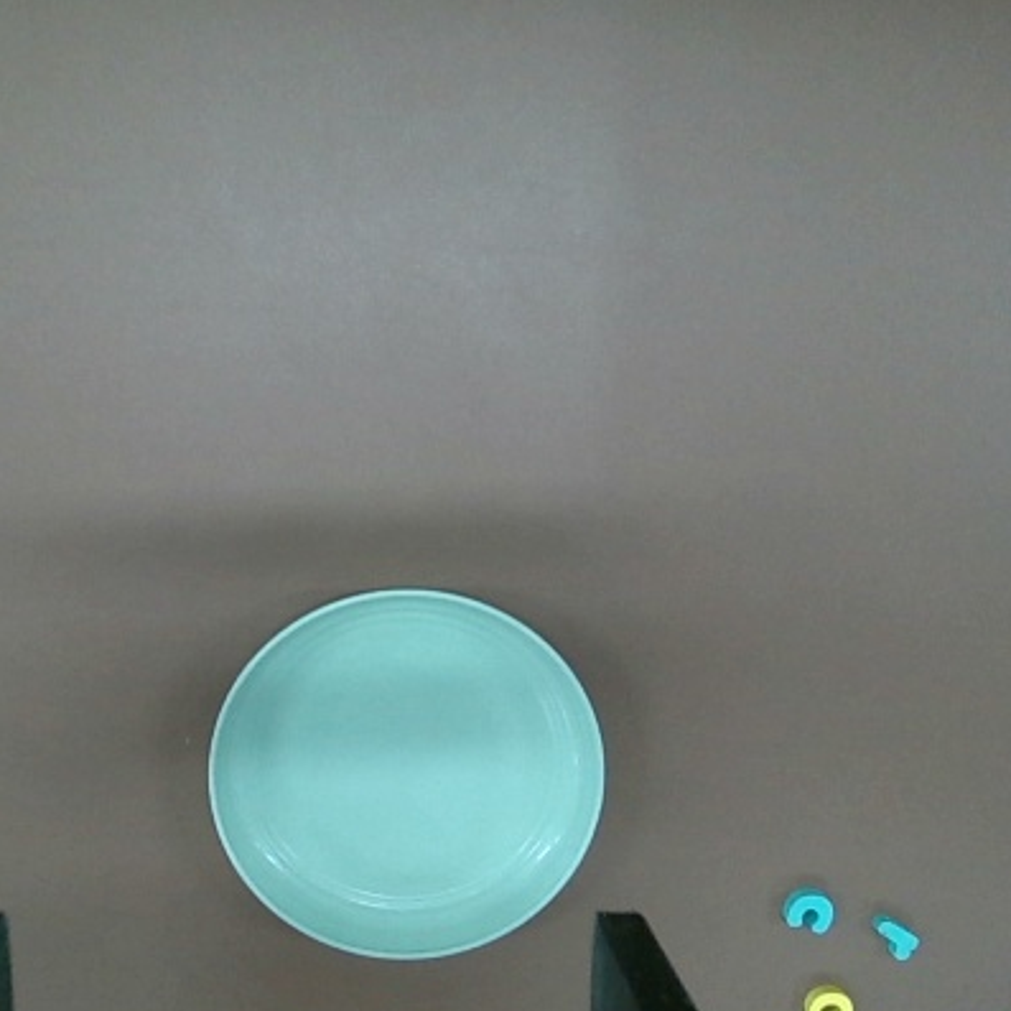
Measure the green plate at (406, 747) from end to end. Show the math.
True span ≈ 19.7 cm
Edge pixels: (210, 774), (602, 774)
Span in pixels = 602 − 210 = 392 px
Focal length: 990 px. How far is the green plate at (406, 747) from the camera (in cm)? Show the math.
Depth = focal length × true span / span in pixels = 990 × 19.7 / 392 = 49.8 cm
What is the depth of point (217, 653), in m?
0.509
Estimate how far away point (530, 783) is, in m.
0.515
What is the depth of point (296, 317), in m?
0.476
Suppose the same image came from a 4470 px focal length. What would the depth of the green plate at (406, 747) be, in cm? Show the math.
Depth = focal length × true span / span in pixels = 4470 × 19.7 / 392 = 224.6 cm
